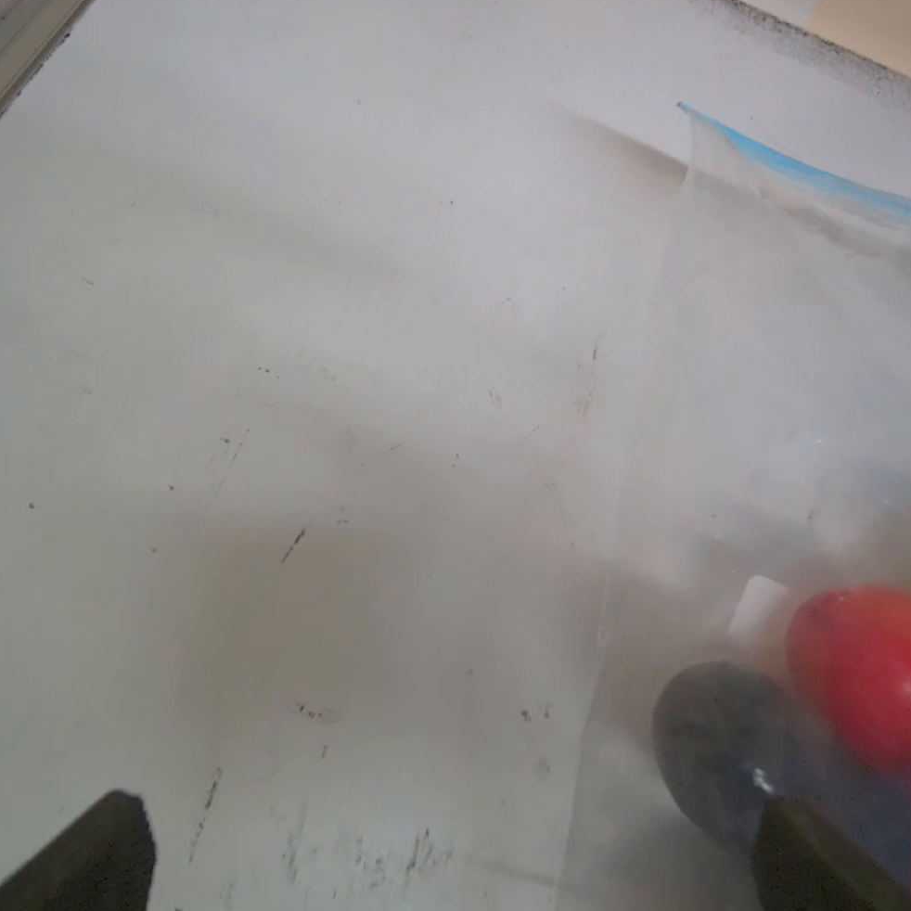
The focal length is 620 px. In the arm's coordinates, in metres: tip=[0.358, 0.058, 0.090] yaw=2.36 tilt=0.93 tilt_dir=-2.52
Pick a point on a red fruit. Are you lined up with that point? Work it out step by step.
Red fruit: pixel (905, 682)
Going straight down, the gripper lands at: (384, 816)
Offset right in the picture ≈ 0.122 m
Offset up in the picture ≈ 0.027 m
Picture right, in the arm's axes = (cos(yaw), sin(yaw)) = (cos(2.36), sin(2.36)) = (-0.710, 0.704)
Picture up, in the arm's axes = (-sin(yaw), cos(yaw)) = (-0.704, -0.710)
Move = offset right × picture right + offset up × picture up = 0.122 × (-0.710, 0.704) + 0.027 × (-0.704, -0.710) = (-0.106, 0.067) m
New position = tip + move = (0.358, 0.058) + (-0.106, 0.067) = (0.252, 0.125) m
Distance to move = √((-0.106)² + 0.067²) = 0.125 m
Lined up (within 0.02 m)? 0.125 ≥ 0.02, so no
